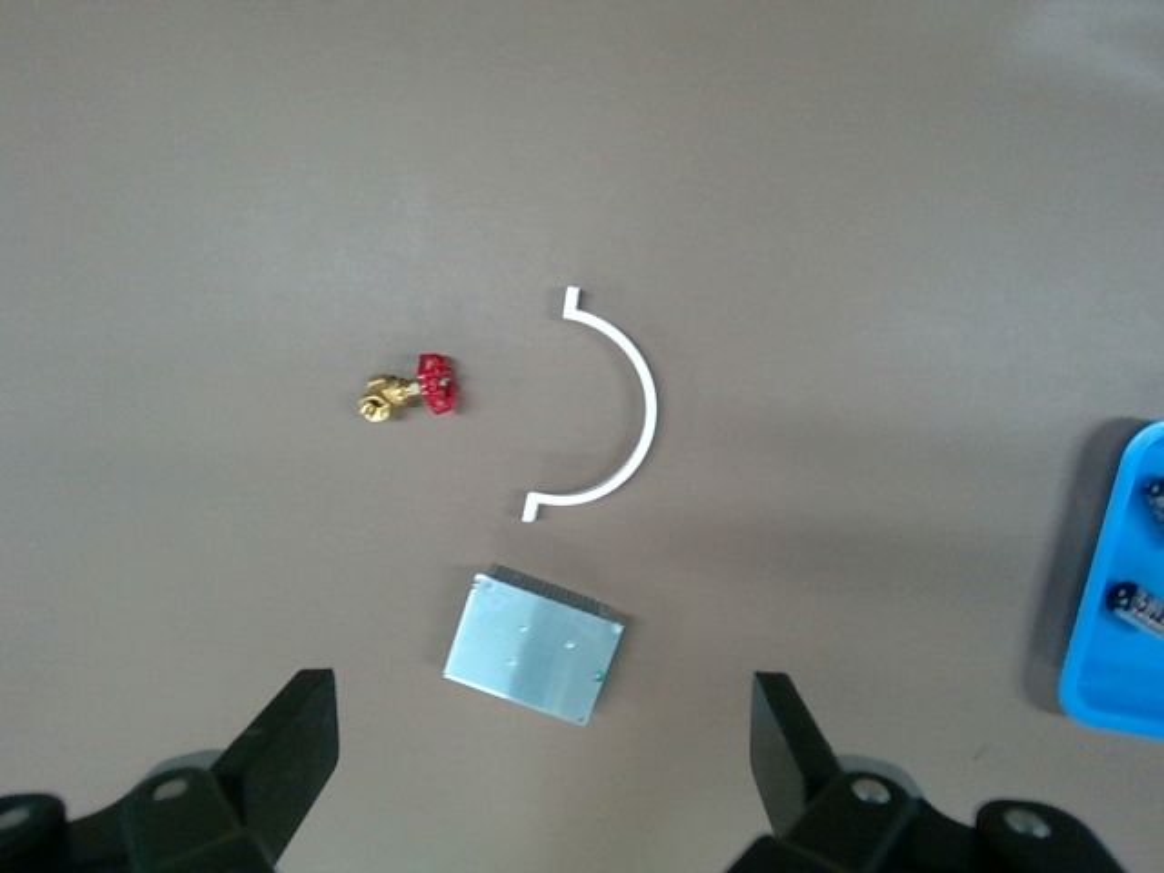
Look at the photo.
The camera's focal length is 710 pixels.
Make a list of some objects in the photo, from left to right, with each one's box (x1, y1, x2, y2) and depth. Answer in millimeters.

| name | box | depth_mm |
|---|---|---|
| brass valve | [360, 353, 458, 422] | 560 |
| silver metal box | [444, 566, 624, 724] | 595 |
| white curved handle | [522, 286, 658, 522] | 576 |
| blue plastic tray | [1059, 422, 1164, 738] | 610 |

